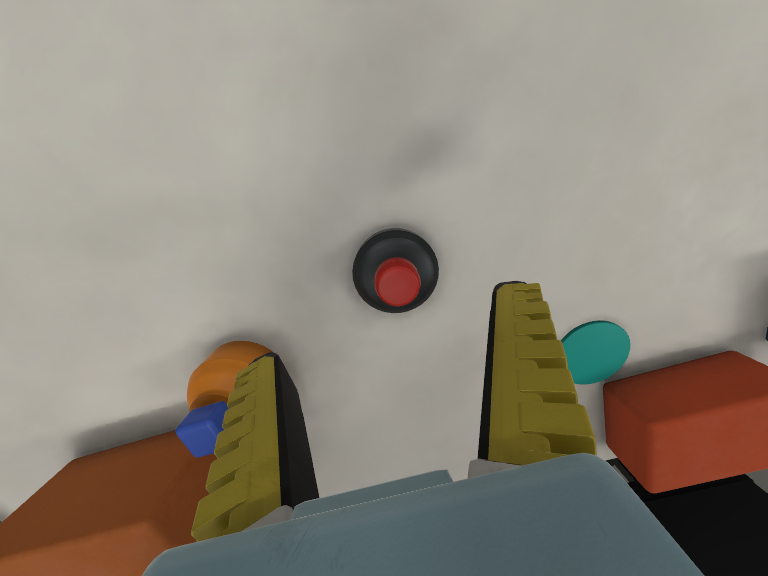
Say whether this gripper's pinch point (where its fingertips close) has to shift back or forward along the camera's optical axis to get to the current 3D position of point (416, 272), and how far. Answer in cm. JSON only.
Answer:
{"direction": "forward", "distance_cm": 13.7}

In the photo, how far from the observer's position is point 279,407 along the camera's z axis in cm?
9.7

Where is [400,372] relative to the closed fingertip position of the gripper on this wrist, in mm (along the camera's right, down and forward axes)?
(21, 91, 245)

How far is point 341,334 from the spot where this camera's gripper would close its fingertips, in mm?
233

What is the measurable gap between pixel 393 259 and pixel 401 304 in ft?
0.15

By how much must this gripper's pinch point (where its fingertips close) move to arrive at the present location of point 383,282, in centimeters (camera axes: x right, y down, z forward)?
(-0.3, -3.3, 13.4)

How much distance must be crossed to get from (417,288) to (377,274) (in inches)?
1.68

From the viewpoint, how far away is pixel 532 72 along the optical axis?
0.867ft

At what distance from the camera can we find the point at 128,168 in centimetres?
28.7

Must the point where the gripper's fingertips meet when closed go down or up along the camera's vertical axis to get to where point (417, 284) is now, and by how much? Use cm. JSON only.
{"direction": "up", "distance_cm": 3.1}

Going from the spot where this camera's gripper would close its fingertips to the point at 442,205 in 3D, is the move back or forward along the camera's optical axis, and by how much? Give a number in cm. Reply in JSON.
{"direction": "forward", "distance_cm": 16.8}

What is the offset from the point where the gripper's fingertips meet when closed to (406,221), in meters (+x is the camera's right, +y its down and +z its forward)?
(0.023, -0.103, 0.173)

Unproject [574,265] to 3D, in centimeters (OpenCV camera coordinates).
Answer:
(23.2, -2.7, 33.3)

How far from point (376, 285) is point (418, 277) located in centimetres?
4.3

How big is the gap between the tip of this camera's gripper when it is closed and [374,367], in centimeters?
25.6

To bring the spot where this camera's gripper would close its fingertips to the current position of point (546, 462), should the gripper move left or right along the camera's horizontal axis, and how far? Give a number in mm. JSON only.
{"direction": "right", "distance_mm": 23}

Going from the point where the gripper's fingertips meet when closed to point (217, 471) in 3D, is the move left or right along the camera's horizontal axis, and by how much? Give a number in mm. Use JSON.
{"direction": "left", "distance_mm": 48}

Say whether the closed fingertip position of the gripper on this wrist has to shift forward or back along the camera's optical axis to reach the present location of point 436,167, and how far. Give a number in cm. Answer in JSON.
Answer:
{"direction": "forward", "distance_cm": 15.4}

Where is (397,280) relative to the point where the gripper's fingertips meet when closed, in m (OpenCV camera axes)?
(0.011, -0.035, 0.133)

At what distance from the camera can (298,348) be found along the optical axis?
36.6cm
